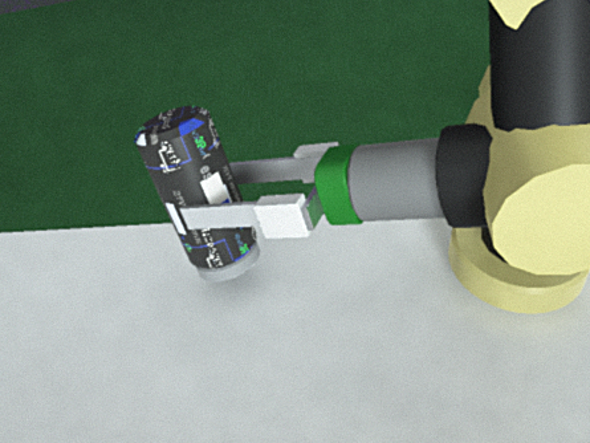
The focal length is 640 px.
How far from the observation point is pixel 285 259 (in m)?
0.650

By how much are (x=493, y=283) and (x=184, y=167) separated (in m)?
0.290

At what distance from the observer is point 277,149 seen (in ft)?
6.380

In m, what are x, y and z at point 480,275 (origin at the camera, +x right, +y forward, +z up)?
(0.169, 0.581, -0.049)

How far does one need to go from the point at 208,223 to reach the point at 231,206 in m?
0.033

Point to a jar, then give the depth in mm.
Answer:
(196,181), 542 mm

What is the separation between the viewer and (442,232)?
66.7 cm

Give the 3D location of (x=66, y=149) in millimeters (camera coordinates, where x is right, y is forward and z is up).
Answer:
(-697, 1988, 223)

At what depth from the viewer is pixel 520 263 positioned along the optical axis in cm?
43.4

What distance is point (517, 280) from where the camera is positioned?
57.2 centimetres

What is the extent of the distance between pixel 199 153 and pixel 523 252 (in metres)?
0.267

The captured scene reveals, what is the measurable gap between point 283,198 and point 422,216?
107 millimetres

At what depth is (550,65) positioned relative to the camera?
0.394 meters

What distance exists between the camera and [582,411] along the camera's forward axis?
1.698 feet

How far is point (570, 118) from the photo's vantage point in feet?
1.311
